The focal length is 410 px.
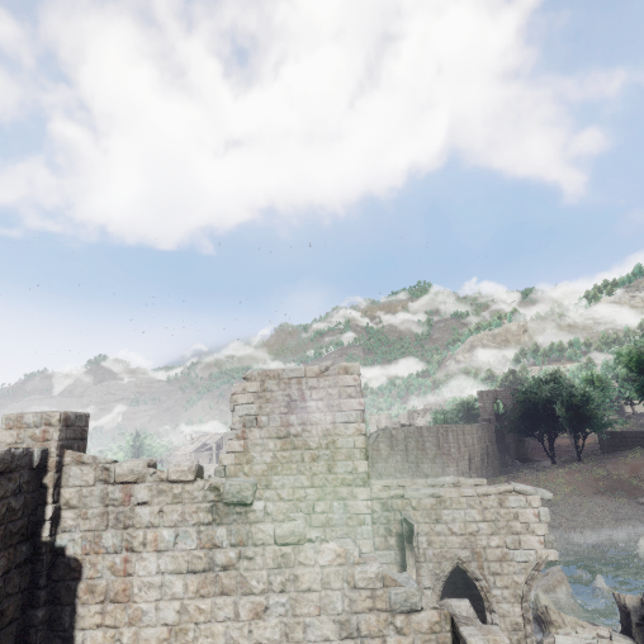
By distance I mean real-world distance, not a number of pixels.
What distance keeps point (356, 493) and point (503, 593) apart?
19.1ft

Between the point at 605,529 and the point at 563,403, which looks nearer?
the point at 605,529

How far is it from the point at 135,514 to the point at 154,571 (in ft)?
4.15

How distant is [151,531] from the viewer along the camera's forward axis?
27.9 ft

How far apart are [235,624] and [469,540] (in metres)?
8.79

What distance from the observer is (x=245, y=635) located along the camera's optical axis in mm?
7989

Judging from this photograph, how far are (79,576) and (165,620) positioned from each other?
209cm

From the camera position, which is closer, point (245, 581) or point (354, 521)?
point (245, 581)

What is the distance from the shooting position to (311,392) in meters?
14.2

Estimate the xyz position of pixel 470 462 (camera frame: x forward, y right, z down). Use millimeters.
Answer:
(42554, 15766, 15225)

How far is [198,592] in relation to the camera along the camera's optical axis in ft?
26.9

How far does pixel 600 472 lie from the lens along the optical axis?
127 feet

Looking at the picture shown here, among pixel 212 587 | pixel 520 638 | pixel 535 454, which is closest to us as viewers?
pixel 212 587

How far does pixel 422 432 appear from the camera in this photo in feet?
132

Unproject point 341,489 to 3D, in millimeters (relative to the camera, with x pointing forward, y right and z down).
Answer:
(13258, 643, 5738)

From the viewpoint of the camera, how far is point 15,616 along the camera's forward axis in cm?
743

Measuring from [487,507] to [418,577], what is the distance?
10.9ft

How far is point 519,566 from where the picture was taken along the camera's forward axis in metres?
13.1

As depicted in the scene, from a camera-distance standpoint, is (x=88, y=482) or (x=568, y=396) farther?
(x=568, y=396)

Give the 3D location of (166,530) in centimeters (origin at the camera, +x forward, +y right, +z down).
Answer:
(853, -342, 465)

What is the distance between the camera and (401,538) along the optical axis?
1367 cm

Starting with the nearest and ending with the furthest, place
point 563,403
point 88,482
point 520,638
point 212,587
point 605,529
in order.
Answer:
point 212,587, point 88,482, point 520,638, point 605,529, point 563,403

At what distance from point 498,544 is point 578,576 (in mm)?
17847
